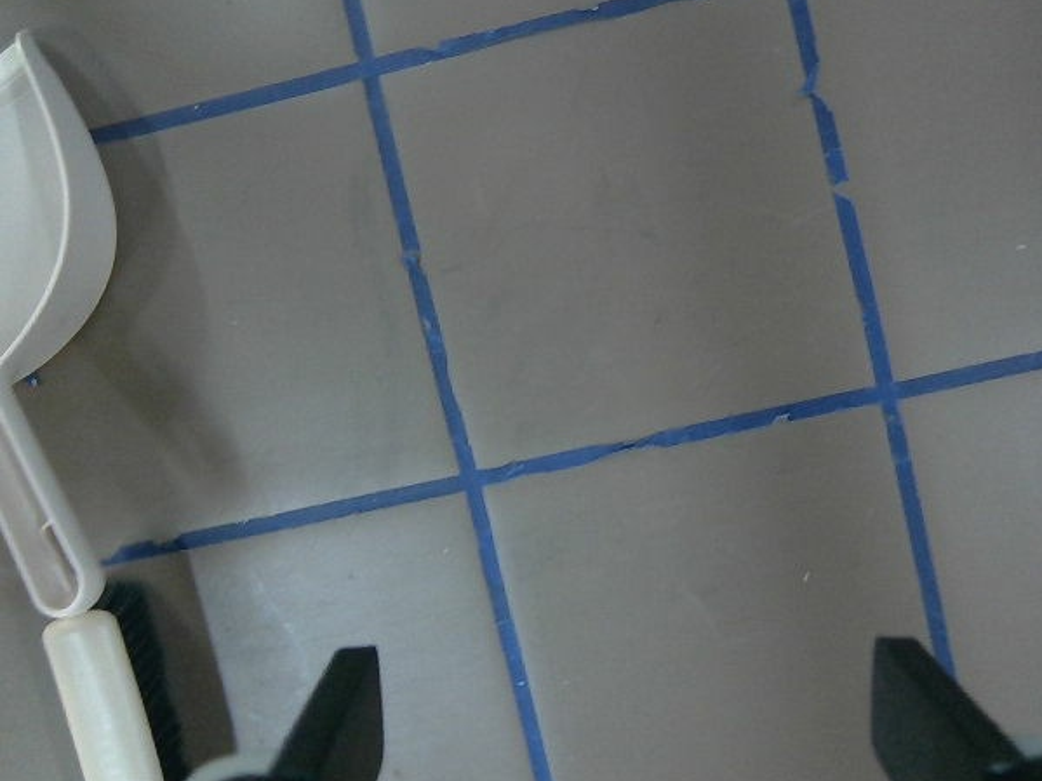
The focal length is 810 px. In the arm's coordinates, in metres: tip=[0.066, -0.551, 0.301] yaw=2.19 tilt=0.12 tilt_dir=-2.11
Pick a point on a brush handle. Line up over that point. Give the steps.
Brush handle: at (87, 654)
Where the gripper would land: (609, 468)
Gap right in the picture ≈ -0.278 m
Gap up in the picture ≈ -0.087 m
Picture right, in the arm's axes = (cos(yaw), sin(yaw)) = (cos(2.19), sin(2.19)) = (-0.580, 0.814)
Picture up, in the arm's axes = (-sin(yaw), cos(yaw)) = (-0.814, -0.580)
Move = gap right × picture right + gap up × picture up = -0.278 × (-0.580, 0.814) + (-0.087) × (-0.814, -0.580) = (0.232, -0.176) m
Target = tip + move = (0.066, -0.551) + (0.232, -0.176) = (0.298, -0.727) m
Distance to move = √(0.232² + (-0.176)²) = 0.291 m
Lined up before moving (within 0.02 m)? 0.291 ≥ 0.02, so no
